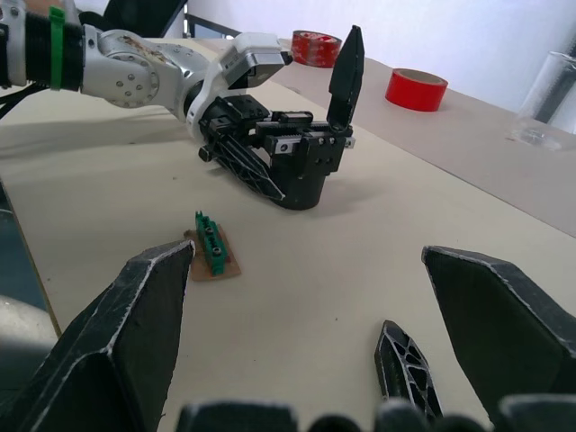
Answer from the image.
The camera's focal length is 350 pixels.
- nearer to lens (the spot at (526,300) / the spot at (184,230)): the spot at (526,300)
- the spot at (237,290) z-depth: 21 cm
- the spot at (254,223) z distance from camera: 27 cm
